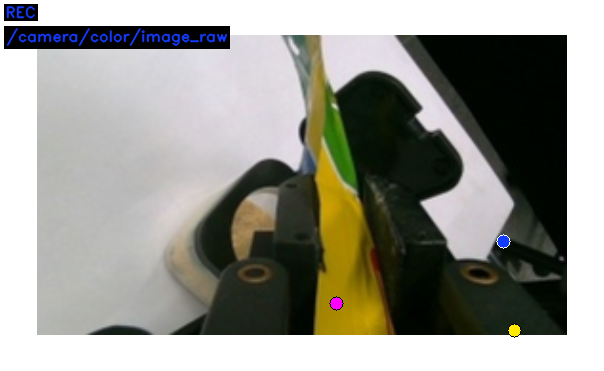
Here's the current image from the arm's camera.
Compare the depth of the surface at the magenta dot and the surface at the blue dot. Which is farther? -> the surface at the blue dot
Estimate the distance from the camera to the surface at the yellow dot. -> 2.4 inches
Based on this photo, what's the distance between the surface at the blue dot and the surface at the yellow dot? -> 61.4 inches
